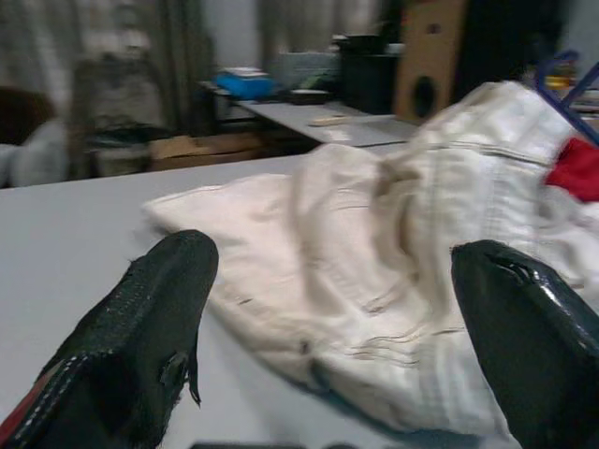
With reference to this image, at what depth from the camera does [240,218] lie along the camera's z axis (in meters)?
0.466

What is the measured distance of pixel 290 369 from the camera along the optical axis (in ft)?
0.899

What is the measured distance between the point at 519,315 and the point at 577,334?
1.2 centimetres

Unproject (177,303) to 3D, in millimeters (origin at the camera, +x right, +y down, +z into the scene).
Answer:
(-25, 15, 76)

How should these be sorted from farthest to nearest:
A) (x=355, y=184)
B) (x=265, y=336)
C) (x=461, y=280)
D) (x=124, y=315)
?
1. (x=355, y=184)
2. (x=265, y=336)
3. (x=461, y=280)
4. (x=124, y=315)

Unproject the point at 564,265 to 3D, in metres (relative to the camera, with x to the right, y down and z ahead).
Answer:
(0.202, 0.029, 0.292)

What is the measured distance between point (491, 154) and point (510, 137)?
0.038 m

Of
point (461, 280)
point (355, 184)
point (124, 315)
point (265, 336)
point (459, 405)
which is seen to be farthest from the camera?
point (355, 184)

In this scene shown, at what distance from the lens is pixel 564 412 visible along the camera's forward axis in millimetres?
64

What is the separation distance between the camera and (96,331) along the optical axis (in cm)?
6.1

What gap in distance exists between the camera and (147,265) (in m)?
0.078

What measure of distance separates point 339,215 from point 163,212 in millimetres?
221

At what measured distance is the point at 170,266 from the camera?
77 mm

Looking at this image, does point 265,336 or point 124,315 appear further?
point 265,336

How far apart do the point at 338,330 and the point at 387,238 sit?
5.21 inches

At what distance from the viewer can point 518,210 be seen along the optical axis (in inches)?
12.17

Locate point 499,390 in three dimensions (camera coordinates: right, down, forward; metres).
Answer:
(0.042, 0.035, 0.082)

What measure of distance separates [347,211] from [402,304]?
0.142m

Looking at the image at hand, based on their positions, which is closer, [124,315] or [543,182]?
[124,315]

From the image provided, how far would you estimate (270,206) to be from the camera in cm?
51.5

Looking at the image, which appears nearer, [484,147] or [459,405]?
[459,405]

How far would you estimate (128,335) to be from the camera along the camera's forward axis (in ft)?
0.199

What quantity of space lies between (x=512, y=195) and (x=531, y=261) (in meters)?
0.273
